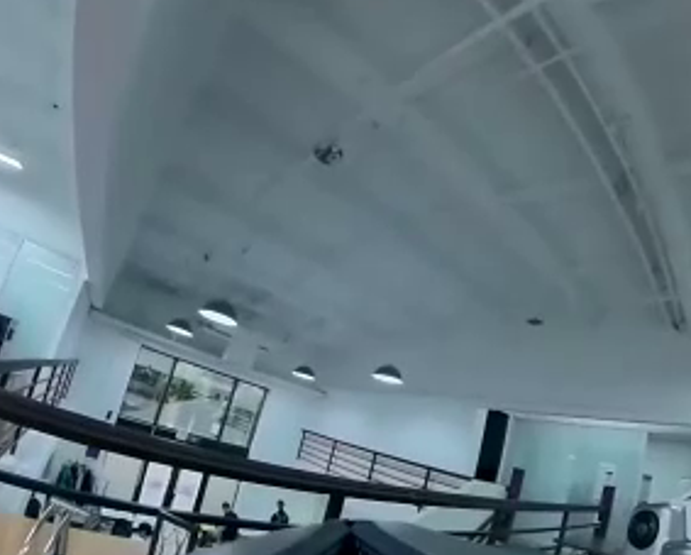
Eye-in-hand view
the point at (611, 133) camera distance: 2.0 metres
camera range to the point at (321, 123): 3.2 metres
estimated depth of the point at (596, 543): 3.0 metres
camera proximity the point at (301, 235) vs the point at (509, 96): the point at (509, 96)
